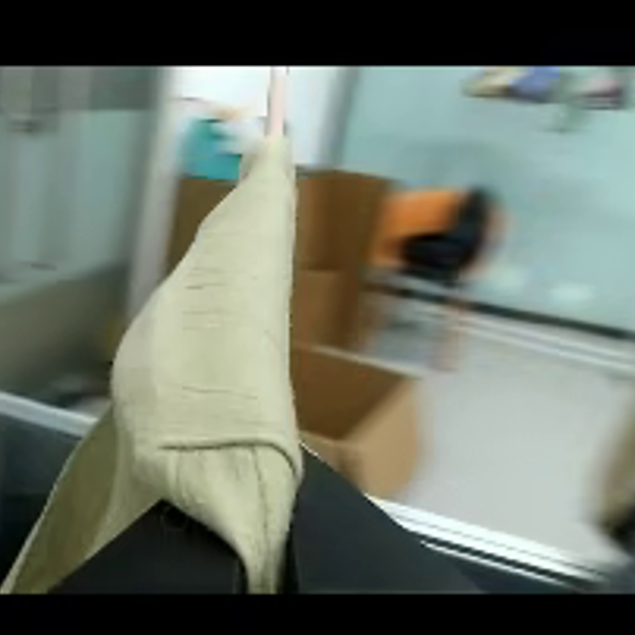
(1) how far is the spot at pixel (x=557, y=124) from the spot at pixel (x=592, y=221) in real life
(in feet) Use a full sentence.
Solution: The straight-line distance between the spot at pixel (x=592, y=221) and the spot at pixel (x=557, y=124) is 0.8 ft.
(2) So how far away from us is the spot at pixel (x=526, y=199) in this picture, in feet? Use a full sentence.
Solution: The picture puts the spot at pixel (x=526, y=199) at a depth of 6.1 ft.
(3) Tell me the distance between the spot at pixel (x=460, y=102) and the spot at pixel (x=601, y=271). (in feet) Use a full sentence.
Solution: As the crow flies, the spot at pixel (x=460, y=102) to the spot at pixel (x=601, y=271) is 1.8 ft.
(4) Give the depth of the spot at pixel (x=545, y=108) relative to the camera. (in feet) Use a full sentence.
Solution: The distance between the lens and the spot at pixel (x=545, y=108) is 6.0 ft.
(5) Given 4 ft, is the spot at pixel (x=601, y=271) nearer the camera than that? Yes or no?
Solution: no
(6) What's the distance from my viewpoint to the spot at pixel (x=592, y=221), in feet? Use a full sentence.
Solution: The distance between the lens and the spot at pixel (x=592, y=221) is 6.1 ft.
